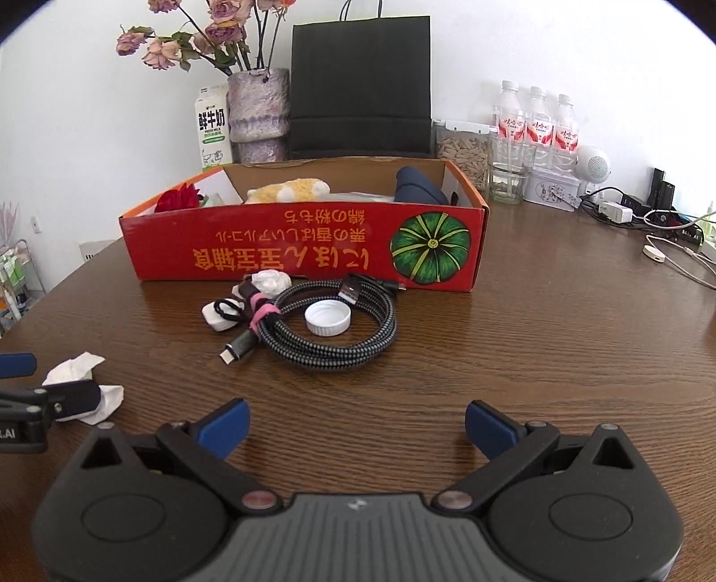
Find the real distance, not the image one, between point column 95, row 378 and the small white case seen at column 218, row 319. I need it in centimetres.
Roughly 10.9 centimetres.
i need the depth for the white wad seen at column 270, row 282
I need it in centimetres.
Roughly 24.1 centimetres.
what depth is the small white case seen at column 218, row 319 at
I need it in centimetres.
Roughly 21.6 centimetres.
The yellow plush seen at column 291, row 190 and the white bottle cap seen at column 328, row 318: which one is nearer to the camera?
The white bottle cap.
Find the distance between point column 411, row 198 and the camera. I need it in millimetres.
Roughly 269 millimetres.
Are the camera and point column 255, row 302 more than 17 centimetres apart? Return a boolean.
True
